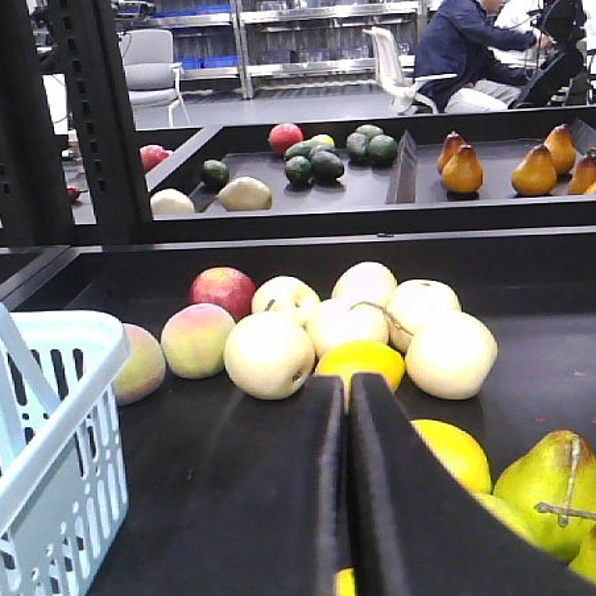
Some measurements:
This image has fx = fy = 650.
* **the basket left/right of gripper:** left
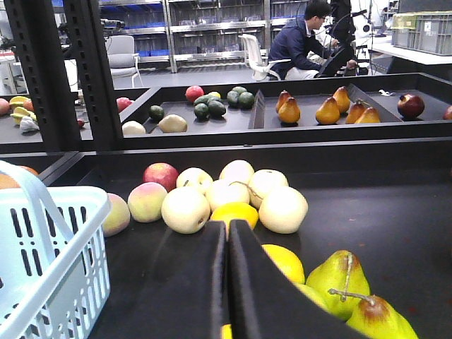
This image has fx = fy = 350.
* **the pale blue basket at (42, 239) left/right of gripper:** left
